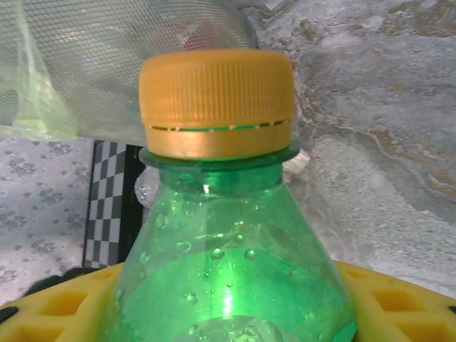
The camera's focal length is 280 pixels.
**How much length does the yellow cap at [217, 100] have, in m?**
My estimate is 0.037 m.

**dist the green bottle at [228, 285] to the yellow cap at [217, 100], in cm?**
About 3.9 cm apart.

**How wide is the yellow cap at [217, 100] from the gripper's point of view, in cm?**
Close to 2.3 cm.

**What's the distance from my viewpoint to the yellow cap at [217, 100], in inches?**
Looks like 2.3 in.

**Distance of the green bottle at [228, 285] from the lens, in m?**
0.059 m, roughly.

